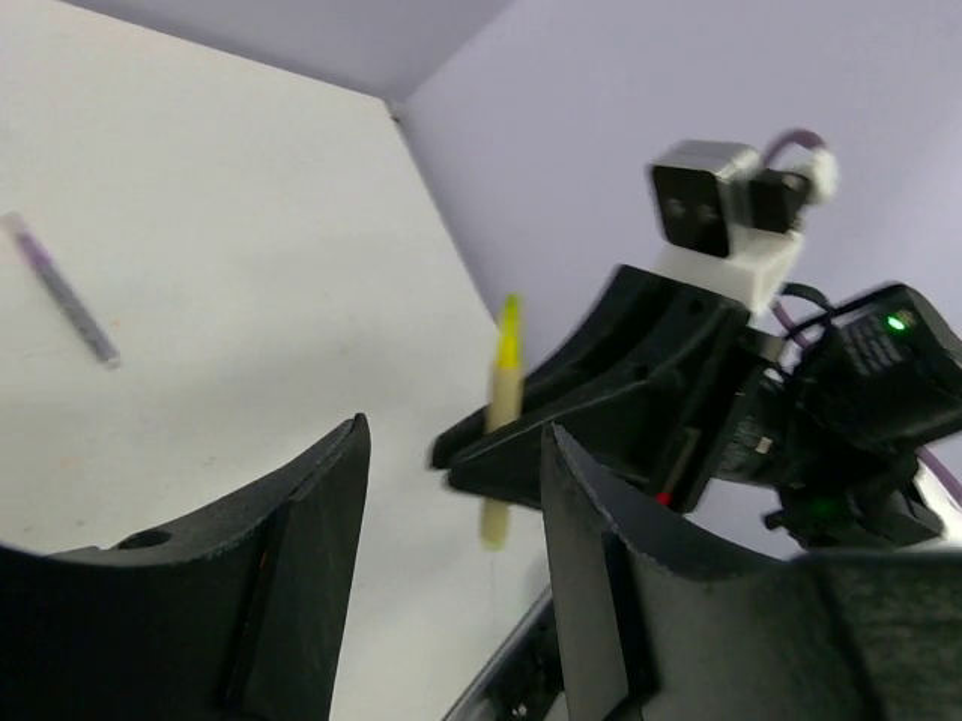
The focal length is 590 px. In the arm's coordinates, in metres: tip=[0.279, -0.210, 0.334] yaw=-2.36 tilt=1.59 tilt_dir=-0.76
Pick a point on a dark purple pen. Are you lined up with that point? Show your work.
Dark purple pen: at (57, 289)
Going straight down, the gripper lands at: (19, 656)
Offset right in the image ≈ -0.085 m (measured parallel to the ground, though from here the point appears right of the landing spot)
Offset up in the image ≈ 0.214 m
Image right, in the arm's axes = (cos(yaw), sin(yaw)) = (cos(-2.36), sin(-2.36)) = (-0.710, -0.704)
Image up, in the arm's axes = (-sin(yaw), cos(yaw)) = (0.704, -0.710)
Move = offset right × image right + offset up × image up = -0.085 × (-0.710, -0.704) + 0.214 × (0.704, -0.710) = (0.211, -0.092) m
Goal = tip + move = (0.279, -0.210) + (0.211, -0.092) = (0.490, -0.302) m
Length of the move = √(0.211² + (-0.092)²) = 0.230 m
Lined up (within 0.02 m)? 0.230 ≥ 0.02, so no
